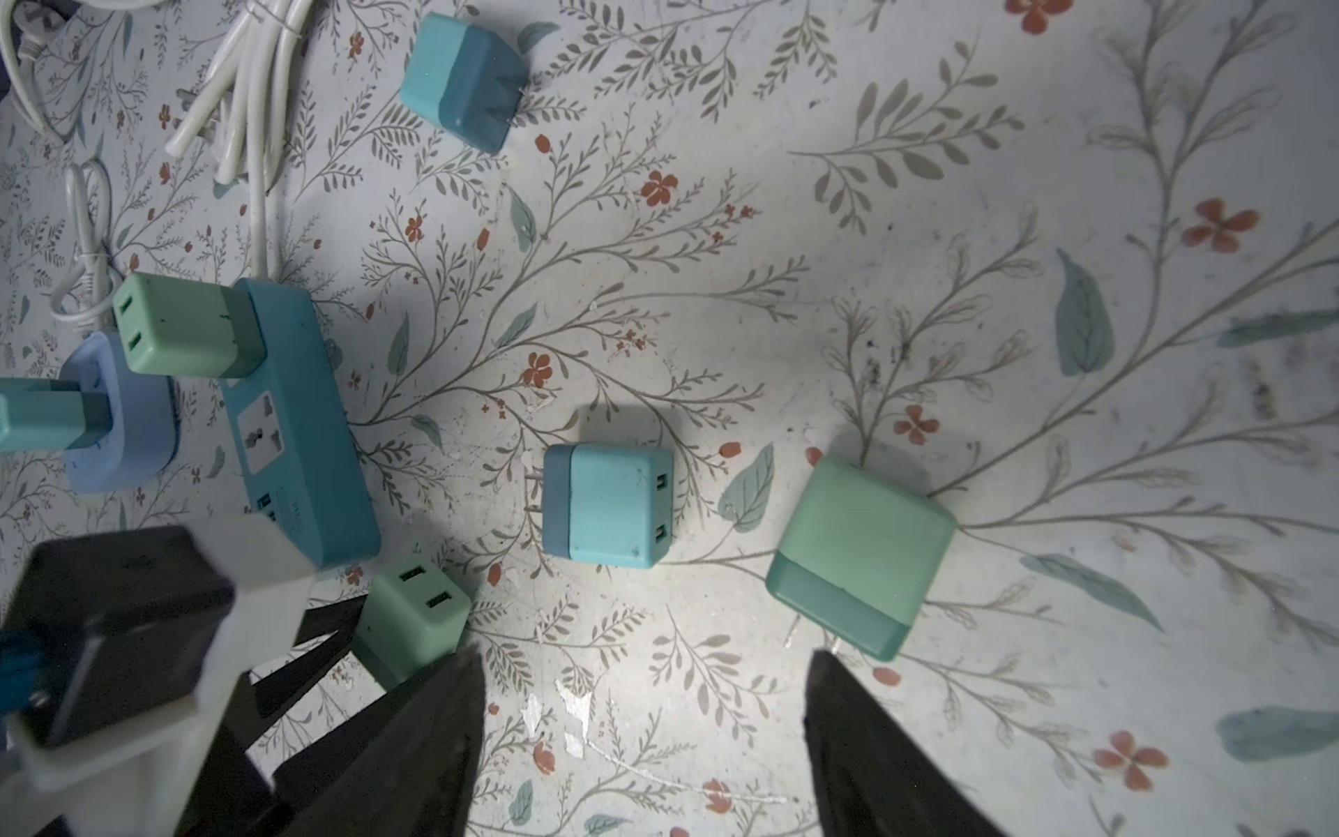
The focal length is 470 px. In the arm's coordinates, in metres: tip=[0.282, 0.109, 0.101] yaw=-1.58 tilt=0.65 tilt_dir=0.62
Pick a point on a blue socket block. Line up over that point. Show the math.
Blue socket block: pixel (467, 74)
Spot straight below the gripper: (739, 560)
Offset right in the image: about -0.106 m
Offset up in the image: about 0.187 m
Image right, in the arm's axes = (cos(yaw), sin(yaw)) = (cos(-1.58), sin(-1.58)) = (-0.009, -1.000)
Image up, in the arm's axes = (-sin(yaw), cos(yaw)) = (1.000, -0.009)
Move = offset right * image right + offset up * image up = -0.106 * (-0.009, -1.000) + 0.187 * (1.000, -0.009) = (0.188, 0.104) m
Goal = tip + move = (0.282, 0.109) + (0.188, 0.104) = (0.470, 0.213) m
Distance to move = sqrt(0.188^2 + 0.104^2) = 0.215 m
Lined up before moving (within 0.02 m)? 0.215 >= 0.02, so no
